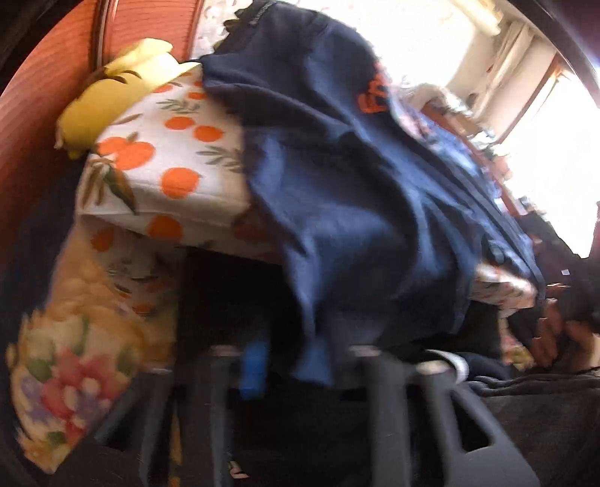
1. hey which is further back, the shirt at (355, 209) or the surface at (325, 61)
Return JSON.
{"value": "surface at (325, 61)"}
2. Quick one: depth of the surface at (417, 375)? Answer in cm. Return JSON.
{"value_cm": 6.2}
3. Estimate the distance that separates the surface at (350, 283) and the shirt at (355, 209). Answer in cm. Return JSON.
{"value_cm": 4.0}
